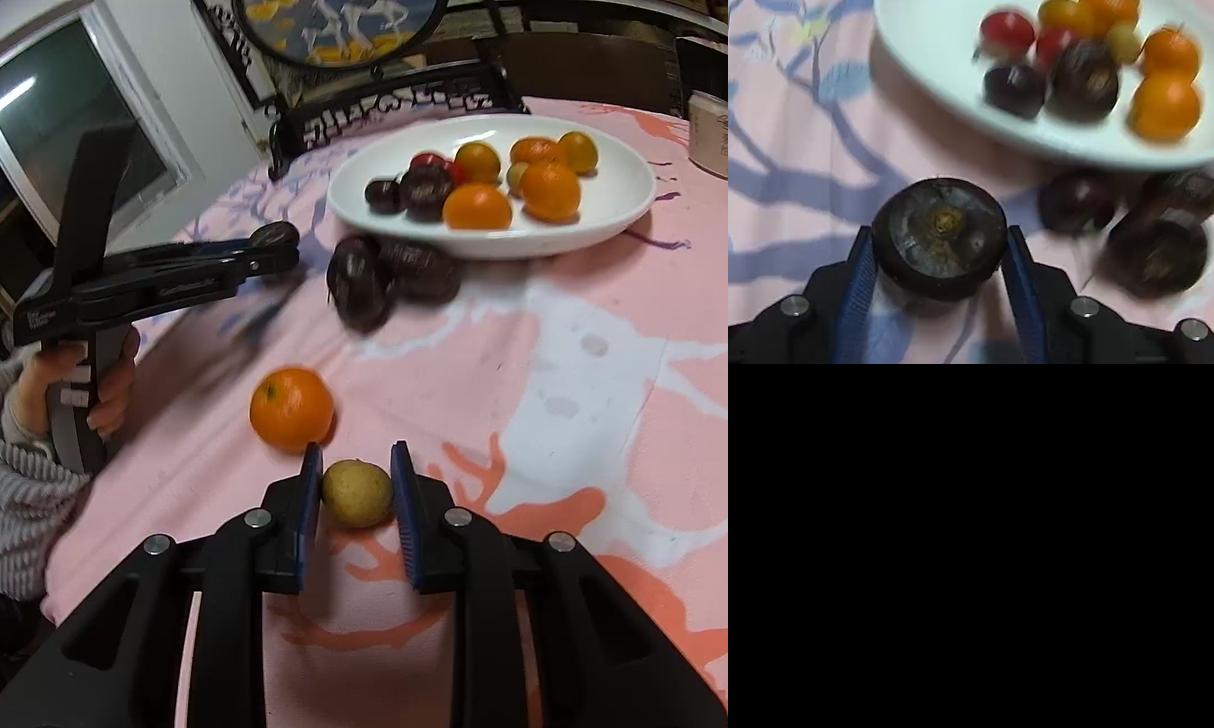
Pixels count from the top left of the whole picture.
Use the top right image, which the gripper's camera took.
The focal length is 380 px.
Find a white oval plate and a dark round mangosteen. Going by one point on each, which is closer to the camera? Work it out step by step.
White oval plate: pixel (939, 19), depth ≈ 24.6 cm
Dark round mangosteen: pixel (940, 236), depth ≈ 10.9 cm
Depths: 10.9 < 24.6
Closer: dark round mangosteen
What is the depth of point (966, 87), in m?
0.201
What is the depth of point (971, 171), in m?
0.173
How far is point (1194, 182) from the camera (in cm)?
13.0
